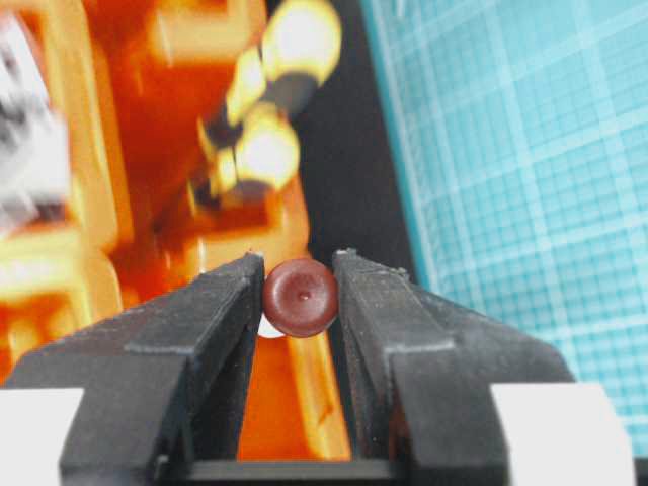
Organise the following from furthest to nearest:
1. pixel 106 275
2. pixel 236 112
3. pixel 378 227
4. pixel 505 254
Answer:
pixel 378 227
pixel 505 254
pixel 236 112
pixel 106 275

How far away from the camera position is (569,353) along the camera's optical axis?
0.363 meters

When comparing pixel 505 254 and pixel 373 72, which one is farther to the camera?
pixel 373 72

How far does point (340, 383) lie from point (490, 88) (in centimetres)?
23.1

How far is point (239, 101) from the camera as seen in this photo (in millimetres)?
272

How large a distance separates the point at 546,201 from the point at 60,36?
0.270 m

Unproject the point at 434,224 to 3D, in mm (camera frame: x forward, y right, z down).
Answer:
(426, 81, -10)

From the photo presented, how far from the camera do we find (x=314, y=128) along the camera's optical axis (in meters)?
0.505

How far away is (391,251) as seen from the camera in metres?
0.454

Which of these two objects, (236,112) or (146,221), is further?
(146,221)

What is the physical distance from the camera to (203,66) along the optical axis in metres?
0.309

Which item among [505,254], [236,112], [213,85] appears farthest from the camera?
[505,254]

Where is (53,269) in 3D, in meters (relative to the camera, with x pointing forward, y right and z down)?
(0.228, -0.092, 0.011)

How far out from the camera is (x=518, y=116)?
0.382m

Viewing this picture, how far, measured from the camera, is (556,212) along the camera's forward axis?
367 mm

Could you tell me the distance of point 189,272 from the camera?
0.949ft

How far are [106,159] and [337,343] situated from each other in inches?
10.62

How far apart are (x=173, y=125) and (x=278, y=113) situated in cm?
11.5

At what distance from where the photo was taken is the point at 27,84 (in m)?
0.234

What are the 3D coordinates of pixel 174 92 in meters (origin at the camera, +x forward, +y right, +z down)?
(0.328, -0.070, -0.075)

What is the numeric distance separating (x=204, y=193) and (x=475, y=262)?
7.15 inches

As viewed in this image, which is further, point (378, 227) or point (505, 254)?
point (378, 227)

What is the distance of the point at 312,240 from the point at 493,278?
159mm
